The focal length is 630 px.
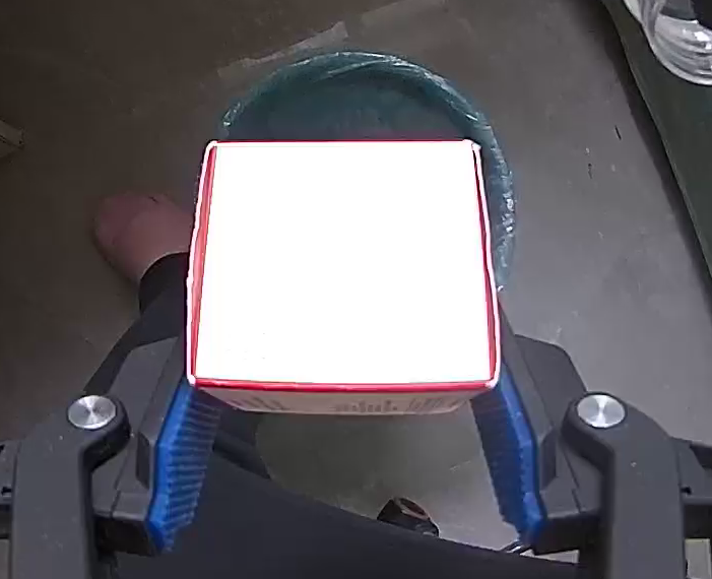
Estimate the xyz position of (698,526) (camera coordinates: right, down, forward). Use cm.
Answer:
(4.5, 3.4, 7.1)

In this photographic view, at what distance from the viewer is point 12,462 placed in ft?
0.248

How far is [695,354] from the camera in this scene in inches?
29.58

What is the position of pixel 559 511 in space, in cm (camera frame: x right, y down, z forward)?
(2.4, 2.8, 7.0)

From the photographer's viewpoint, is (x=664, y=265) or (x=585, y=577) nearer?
(x=585, y=577)

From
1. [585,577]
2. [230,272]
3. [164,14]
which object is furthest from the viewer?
[164,14]

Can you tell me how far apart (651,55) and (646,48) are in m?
0.011

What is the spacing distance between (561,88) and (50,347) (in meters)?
0.723

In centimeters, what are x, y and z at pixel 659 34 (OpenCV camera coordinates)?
(4.9, -3.9, 8.6)

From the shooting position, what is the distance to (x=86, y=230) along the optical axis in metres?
0.717

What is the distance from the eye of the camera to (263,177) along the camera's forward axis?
92 mm

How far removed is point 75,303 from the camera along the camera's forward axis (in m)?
0.717

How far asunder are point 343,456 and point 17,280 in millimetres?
456

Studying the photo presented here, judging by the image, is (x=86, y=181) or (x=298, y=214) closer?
(x=298, y=214)

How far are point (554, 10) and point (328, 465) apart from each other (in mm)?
642

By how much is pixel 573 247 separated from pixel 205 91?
0.493 m

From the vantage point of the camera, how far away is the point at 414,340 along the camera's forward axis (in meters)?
0.086

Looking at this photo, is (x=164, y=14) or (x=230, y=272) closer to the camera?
(x=230, y=272)

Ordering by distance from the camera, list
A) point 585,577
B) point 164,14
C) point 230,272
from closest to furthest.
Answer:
1. point 585,577
2. point 230,272
3. point 164,14

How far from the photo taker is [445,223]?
0.297ft

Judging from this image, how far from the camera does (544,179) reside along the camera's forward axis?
739 mm

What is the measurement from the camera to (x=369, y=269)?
0.290 ft

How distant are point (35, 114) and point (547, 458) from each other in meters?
0.805
